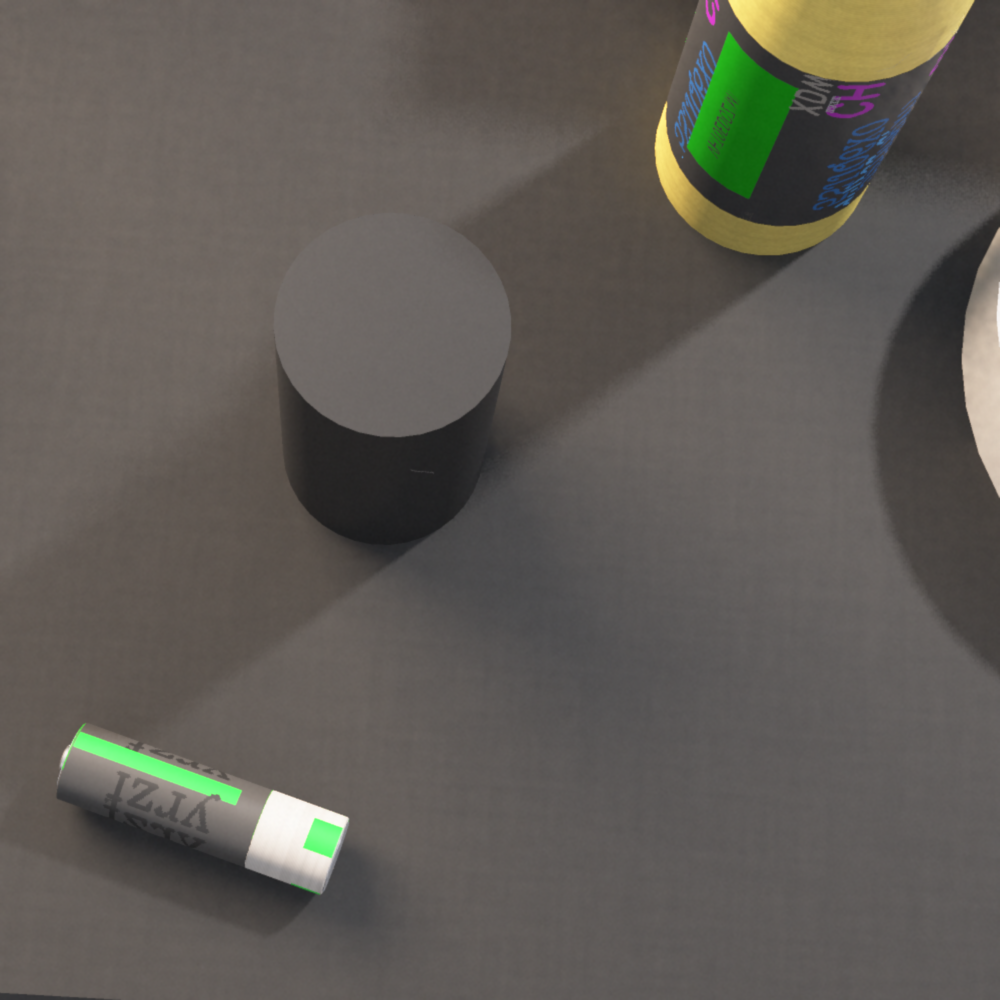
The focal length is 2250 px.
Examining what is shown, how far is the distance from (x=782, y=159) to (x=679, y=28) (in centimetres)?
6.6

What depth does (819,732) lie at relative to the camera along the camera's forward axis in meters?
0.41

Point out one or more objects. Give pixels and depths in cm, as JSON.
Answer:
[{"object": "battery", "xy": [201, 807], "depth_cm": 38.9}]

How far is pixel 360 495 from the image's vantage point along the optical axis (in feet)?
1.27

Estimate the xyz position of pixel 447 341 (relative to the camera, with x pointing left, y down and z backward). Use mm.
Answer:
(8, -25, -357)

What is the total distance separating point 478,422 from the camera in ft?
1.21

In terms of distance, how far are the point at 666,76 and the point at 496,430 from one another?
0.08 metres

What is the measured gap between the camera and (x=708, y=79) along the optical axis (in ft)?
1.29

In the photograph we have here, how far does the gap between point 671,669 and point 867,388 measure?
2.69 inches

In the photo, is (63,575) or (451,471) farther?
(63,575)

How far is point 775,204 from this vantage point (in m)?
0.42

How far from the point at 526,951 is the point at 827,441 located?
0.11 m

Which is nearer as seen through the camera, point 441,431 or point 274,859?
point 441,431

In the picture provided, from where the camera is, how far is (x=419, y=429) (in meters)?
0.35

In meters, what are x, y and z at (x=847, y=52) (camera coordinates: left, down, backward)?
(-0.055, -0.071, -0.357)

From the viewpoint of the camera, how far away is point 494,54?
0.45 m

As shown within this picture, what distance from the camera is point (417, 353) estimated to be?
0.36m
